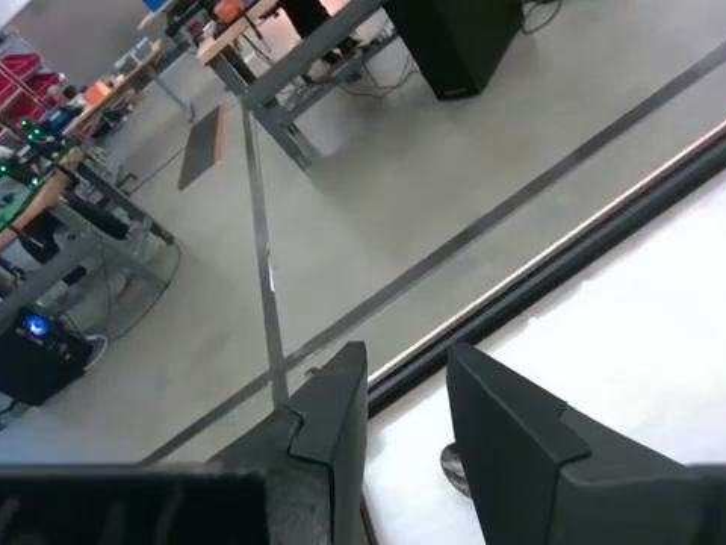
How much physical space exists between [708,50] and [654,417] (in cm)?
191.3

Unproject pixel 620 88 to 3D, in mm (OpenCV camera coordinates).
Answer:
(958, -683, 1812)

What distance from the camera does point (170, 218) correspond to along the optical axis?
12.485ft

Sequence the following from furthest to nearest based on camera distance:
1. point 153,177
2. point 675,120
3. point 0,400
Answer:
point 153,177 → point 0,400 → point 675,120

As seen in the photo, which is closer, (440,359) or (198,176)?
(440,359)

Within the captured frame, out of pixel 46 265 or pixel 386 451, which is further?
pixel 46 265

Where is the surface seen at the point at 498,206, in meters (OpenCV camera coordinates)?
(0.496, -0.241, 1.798)

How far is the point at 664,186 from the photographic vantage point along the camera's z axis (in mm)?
387

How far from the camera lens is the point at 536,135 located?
6.312 ft

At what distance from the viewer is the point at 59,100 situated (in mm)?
4809

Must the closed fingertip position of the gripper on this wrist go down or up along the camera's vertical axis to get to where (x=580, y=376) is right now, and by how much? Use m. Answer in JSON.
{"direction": "down", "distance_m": 0.054}

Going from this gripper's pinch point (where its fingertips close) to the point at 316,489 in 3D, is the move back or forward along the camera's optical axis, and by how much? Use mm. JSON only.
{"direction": "back", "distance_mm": 58}

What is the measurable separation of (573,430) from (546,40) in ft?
8.694

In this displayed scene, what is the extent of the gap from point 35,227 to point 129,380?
106.5 cm

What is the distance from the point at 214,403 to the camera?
2.043 meters

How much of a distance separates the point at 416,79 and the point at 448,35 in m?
0.696

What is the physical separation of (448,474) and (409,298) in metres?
1.424

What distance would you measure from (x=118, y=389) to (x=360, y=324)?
1.569m

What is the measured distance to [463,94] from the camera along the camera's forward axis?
7.839 feet

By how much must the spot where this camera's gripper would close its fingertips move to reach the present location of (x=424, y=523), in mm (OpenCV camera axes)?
(33, 158, 235)

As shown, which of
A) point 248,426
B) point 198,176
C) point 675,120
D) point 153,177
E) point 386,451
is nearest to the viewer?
point 386,451

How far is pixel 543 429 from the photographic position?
0.067m

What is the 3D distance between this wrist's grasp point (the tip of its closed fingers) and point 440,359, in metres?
0.321

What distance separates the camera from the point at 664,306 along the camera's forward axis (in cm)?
34.2

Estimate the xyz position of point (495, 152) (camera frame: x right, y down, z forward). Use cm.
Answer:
(54.4, -49.3, 201.4)

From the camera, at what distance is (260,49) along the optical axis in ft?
9.351

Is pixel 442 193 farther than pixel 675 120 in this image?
Yes
